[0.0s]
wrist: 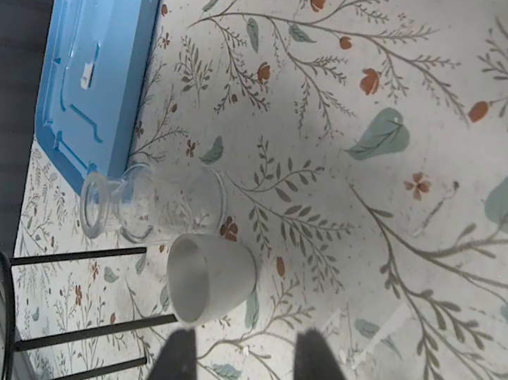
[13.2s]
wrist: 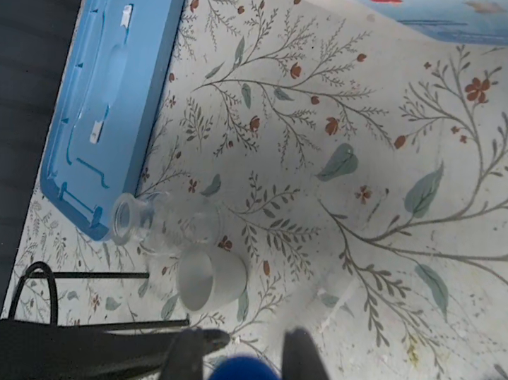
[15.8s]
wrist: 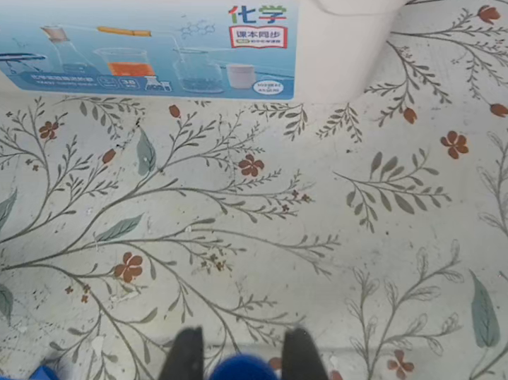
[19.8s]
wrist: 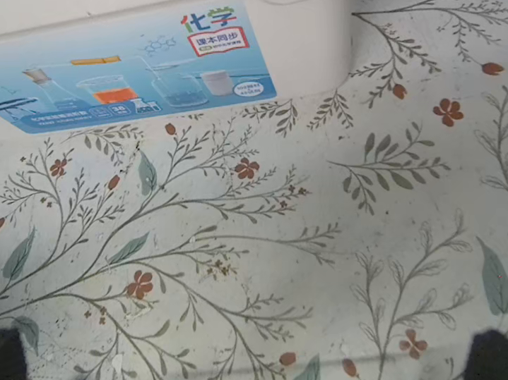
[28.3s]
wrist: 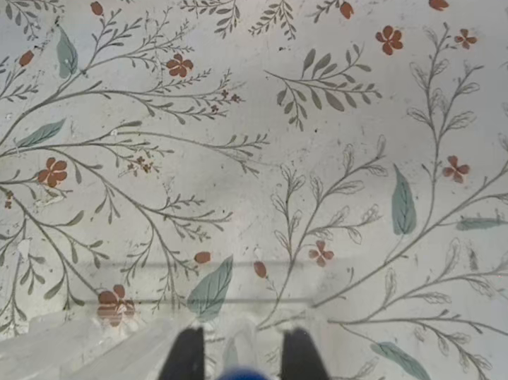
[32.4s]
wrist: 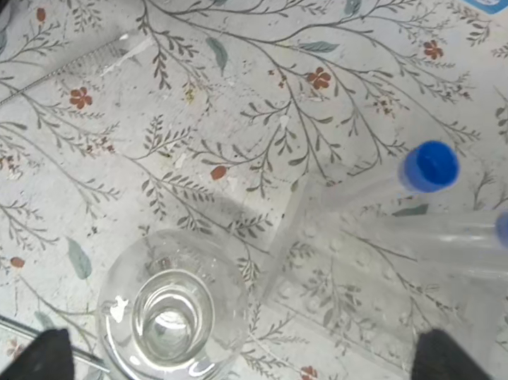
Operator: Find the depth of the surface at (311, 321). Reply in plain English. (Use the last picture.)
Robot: It's roughly 0.318 metres from the lens.
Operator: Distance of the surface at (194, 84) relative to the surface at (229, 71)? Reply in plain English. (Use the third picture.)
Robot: About 0.029 metres, straight-line.
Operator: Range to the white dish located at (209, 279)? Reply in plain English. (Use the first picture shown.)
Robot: Somewhere near 0.253 metres.
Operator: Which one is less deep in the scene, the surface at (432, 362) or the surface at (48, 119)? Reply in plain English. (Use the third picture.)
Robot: Pretty sure it's the surface at (432, 362).
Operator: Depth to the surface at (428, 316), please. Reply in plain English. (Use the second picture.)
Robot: Maybe 0.264 metres.
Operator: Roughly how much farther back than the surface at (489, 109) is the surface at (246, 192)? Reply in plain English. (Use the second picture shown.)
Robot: I'd say 0.131 metres.
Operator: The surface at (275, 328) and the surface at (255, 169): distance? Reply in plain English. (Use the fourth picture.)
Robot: roughly 0.087 metres
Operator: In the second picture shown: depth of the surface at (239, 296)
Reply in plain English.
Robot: Somewhere near 0.368 metres.
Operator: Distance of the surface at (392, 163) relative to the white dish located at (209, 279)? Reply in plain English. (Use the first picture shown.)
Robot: Close to 0.107 metres.
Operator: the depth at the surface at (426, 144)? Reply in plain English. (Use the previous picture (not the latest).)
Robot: 0.271 metres, roughly.
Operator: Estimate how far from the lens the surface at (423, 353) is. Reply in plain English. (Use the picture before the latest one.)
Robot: The surface at (423, 353) sits about 0.259 metres away.
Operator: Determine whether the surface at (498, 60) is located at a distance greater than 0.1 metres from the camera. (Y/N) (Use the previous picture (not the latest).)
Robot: Y
